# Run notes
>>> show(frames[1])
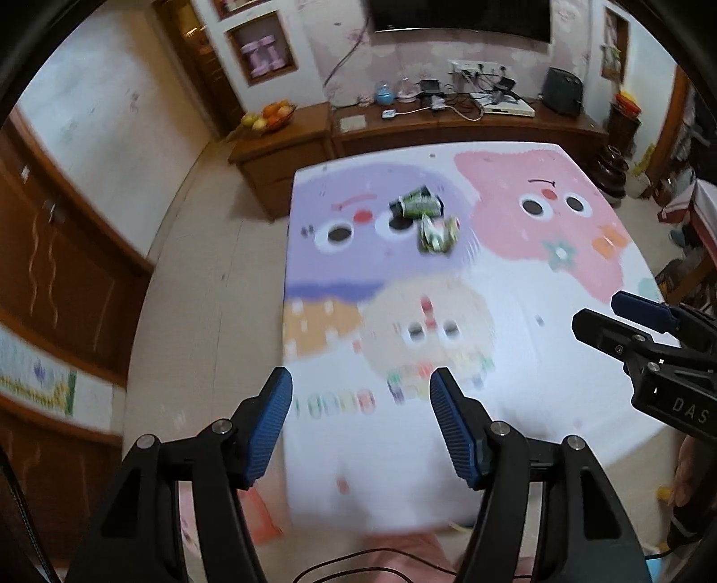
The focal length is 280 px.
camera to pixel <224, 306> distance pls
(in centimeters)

~126.7 centimeters

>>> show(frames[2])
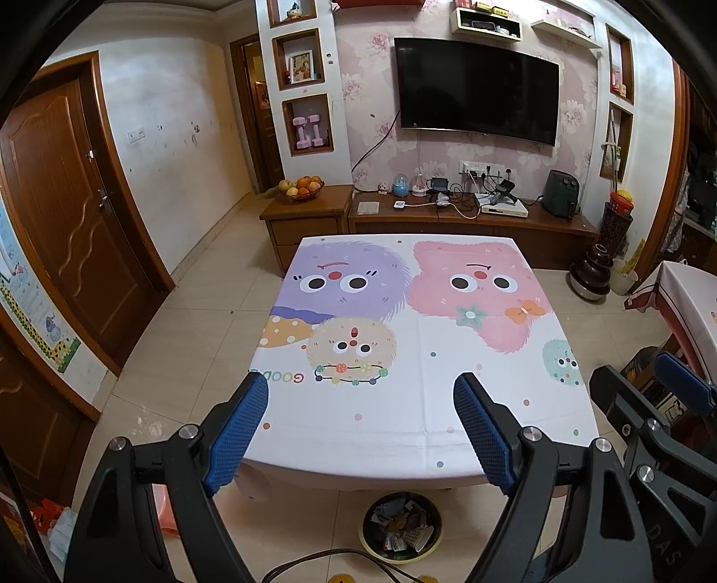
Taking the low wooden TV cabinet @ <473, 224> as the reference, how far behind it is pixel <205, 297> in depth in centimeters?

~26.5 centimeters

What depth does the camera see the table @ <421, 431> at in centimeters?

~38.2 centimeters

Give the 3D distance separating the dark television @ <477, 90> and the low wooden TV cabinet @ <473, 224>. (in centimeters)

~86.7 centimeters

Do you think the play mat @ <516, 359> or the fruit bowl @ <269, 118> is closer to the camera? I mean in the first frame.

the play mat

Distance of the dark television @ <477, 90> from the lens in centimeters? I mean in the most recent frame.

~116.2 centimeters

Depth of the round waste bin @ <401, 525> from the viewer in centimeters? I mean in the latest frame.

~61.6 centimeters

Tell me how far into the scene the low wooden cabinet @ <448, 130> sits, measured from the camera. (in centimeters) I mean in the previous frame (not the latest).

~110.7 centimeters

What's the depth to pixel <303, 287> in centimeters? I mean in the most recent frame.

~65.3 centimeters

